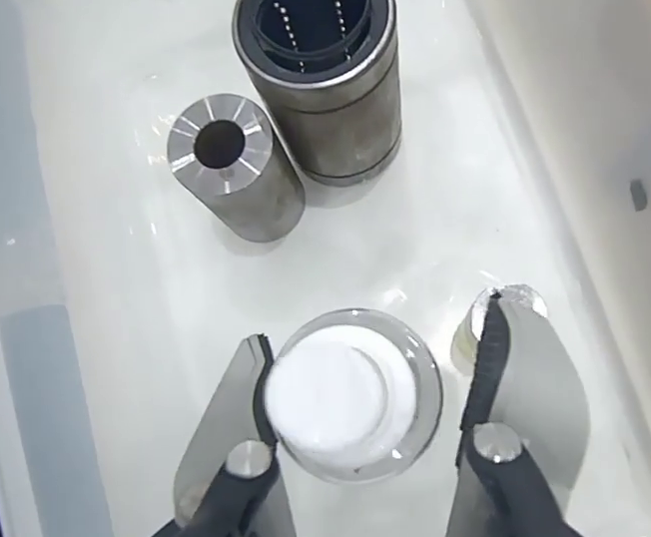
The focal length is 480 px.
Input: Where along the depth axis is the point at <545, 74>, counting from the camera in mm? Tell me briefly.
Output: The distance between the lens and the point at <545, 74> is 209 millimeters.
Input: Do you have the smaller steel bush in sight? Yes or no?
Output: yes
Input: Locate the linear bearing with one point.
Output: <324, 71>
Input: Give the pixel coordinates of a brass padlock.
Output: I can't find the brass padlock in this picture.
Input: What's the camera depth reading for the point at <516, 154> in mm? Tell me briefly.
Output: From the viewpoint of this photo, the point at <516, 154> is 209 millimeters away.
